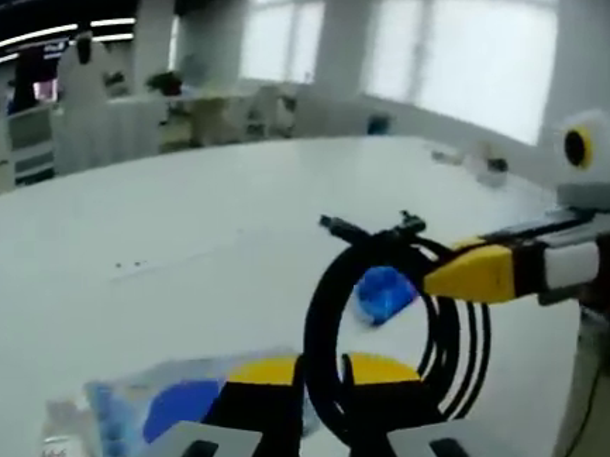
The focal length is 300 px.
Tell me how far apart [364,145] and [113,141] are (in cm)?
223.1

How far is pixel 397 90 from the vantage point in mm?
2373

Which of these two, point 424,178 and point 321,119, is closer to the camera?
point 424,178

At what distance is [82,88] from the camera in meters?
1.684

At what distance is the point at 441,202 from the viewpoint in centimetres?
80.7

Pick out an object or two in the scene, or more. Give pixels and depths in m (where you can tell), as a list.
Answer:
- white table [188, 246]: 0.484 m
- clear-wrapped blue pack [166, 404]
- black coiled cable [385, 330]

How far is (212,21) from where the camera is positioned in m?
4.269

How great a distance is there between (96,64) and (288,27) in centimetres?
233.6

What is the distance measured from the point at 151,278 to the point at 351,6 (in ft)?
10.312

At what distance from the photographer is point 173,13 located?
4.038 metres

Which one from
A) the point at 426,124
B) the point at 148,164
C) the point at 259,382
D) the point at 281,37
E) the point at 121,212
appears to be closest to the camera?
the point at 259,382

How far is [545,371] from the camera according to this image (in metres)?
0.289

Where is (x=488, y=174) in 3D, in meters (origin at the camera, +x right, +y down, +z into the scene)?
(0.815, -0.242, 1.143)

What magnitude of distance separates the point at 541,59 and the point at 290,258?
2311mm

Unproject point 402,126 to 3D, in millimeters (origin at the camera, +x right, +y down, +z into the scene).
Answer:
(851, -900, 2434)

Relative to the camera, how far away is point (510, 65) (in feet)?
5.214

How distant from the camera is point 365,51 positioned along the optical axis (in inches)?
97.47

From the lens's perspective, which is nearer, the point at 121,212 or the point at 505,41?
the point at 121,212
